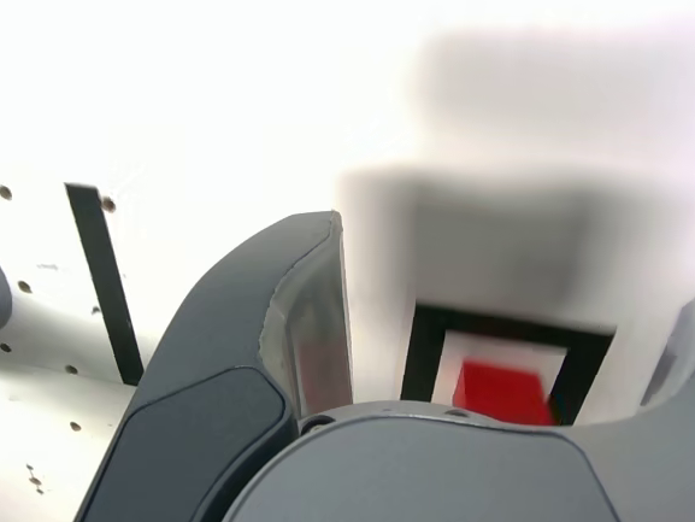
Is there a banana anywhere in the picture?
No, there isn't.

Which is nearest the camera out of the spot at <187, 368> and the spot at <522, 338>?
the spot at <187, 368>

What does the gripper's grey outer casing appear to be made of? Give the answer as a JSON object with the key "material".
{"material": "plastic"}

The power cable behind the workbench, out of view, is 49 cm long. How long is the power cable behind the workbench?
The power cable is 49 cm long.

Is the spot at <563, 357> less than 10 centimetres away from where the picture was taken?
no

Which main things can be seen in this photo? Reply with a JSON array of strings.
["grey gripper", "red block", "black square outline", "black strip", "white surface with small holes"]

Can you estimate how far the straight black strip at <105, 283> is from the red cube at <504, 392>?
approx. 23.3 centimetres

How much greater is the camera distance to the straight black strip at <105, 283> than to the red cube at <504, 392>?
approx. 3.8 centimetres

